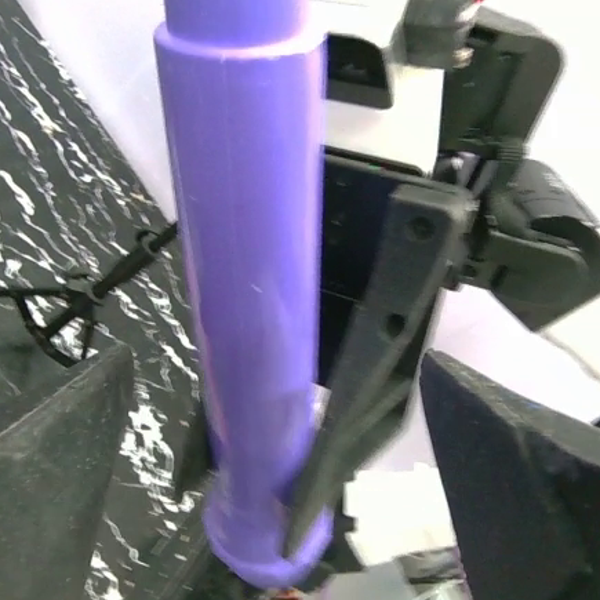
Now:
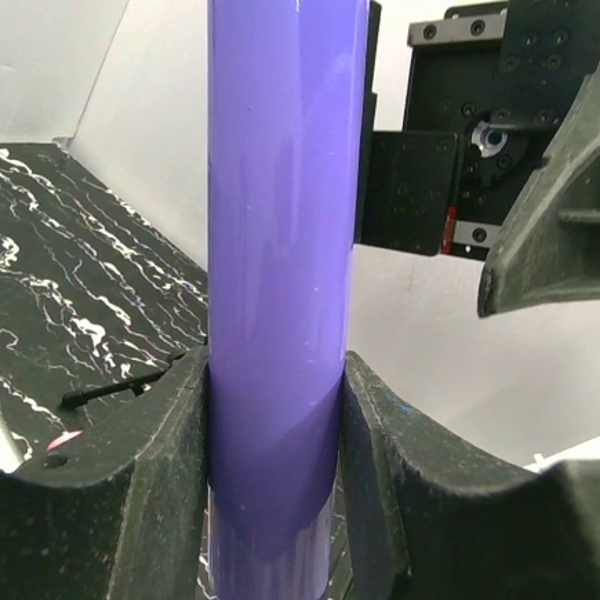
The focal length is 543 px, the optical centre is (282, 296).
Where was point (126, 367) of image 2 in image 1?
[14, 265]
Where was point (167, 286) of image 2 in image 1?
[86, 178]
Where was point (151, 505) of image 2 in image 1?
on the gripper
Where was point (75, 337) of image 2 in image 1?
out of view
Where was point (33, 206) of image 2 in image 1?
out of view
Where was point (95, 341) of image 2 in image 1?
out of view
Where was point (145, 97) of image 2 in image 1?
out of view
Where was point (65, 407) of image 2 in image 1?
out of view
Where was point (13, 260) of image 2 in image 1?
out of view
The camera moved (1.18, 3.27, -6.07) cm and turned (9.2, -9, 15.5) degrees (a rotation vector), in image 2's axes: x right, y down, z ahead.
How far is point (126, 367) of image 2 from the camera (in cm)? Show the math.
Same point in image 1: (14, 265)
Lens distortion: small
Without the rotation = (14, 265) rotated by (-9.2, 9, -15.5) degrees = (122, 409)
Parallax in y = 409 - 367 = 42 px
Pixels from centre = 409 - 296 = 113 px
Depth = (focal length * move down - pixels from centre * move ahead) / parallax = (543 * 3.27 - 113 * (-6.07)) / 42 = (1775.61 - (-685.91)) / 42 = 2461.52 / 42 = 58.6 cm
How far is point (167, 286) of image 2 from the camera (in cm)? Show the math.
Same point in image 1: (86, 178)
Lens distortion: small
Without the rotation = (86, 178) rotated by (-9.2, 9, -15.5) degrees = (168, 311)
Parallax in y = 311 - 286 = 25 px
Pixels from centre = 311 - 296 = 15 px
Depth = (focal length * move down - pixels from centre * move ahead) / parallax = (543 * 3.27 - 15 * (-6.07)) / 25 = (1775.61 - (-91.05)) / 25 = 1866.66 / 25 = 74.7 cm
